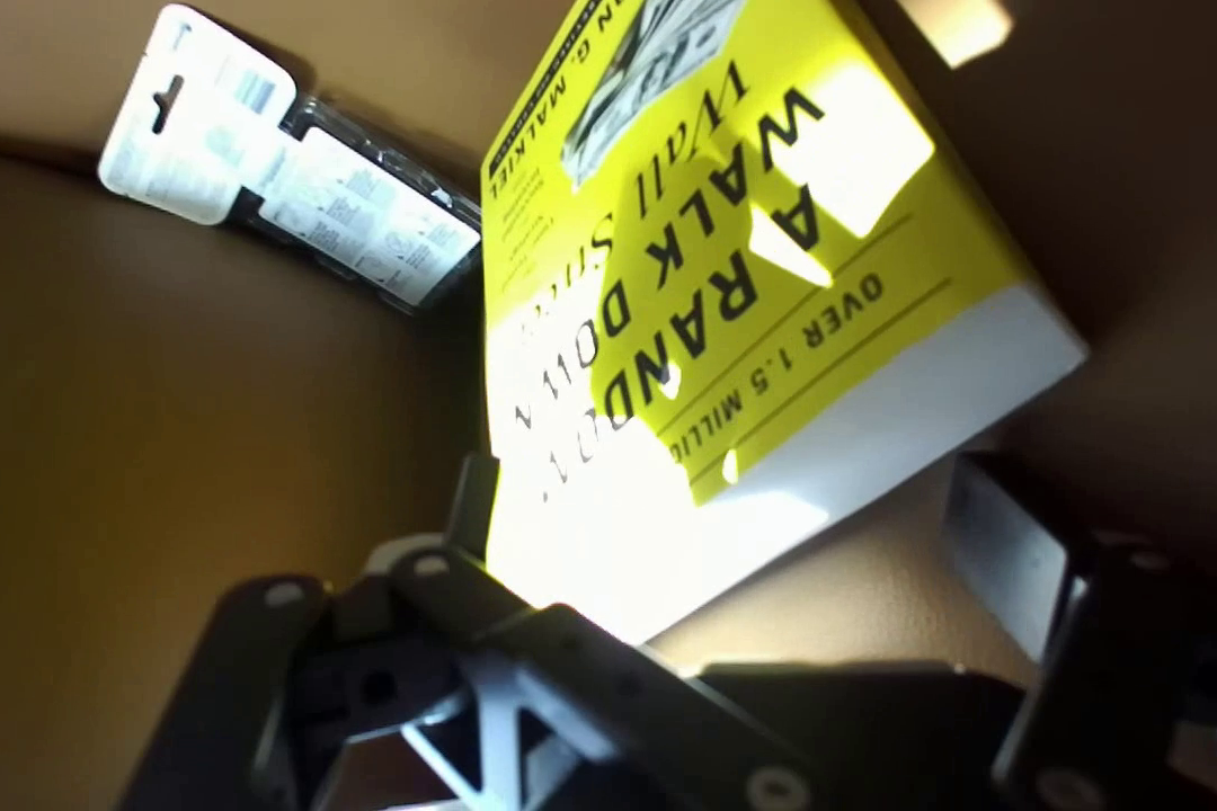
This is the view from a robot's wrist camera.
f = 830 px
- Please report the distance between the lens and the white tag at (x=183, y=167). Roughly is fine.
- It's 39cm away.
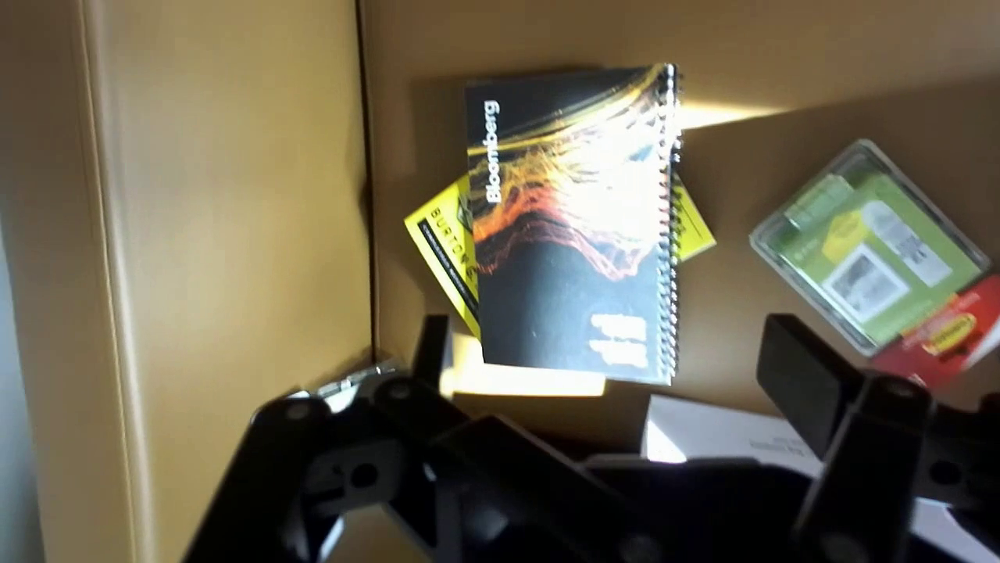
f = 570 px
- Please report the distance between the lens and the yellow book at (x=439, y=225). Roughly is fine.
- It's 47cm away.
